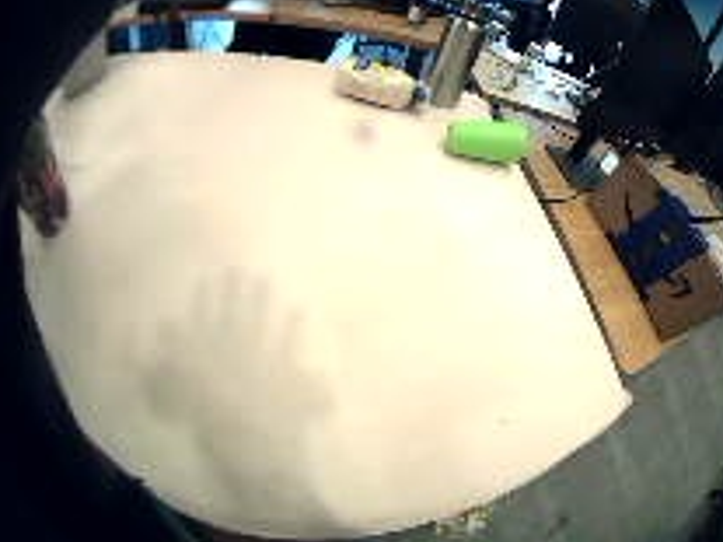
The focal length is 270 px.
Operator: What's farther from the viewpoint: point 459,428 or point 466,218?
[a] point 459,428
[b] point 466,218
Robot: [b]
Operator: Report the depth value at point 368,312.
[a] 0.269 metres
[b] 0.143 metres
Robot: [a]
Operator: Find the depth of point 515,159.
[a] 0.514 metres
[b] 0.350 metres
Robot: [b]
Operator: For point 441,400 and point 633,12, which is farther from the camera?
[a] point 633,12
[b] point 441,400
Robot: [a]
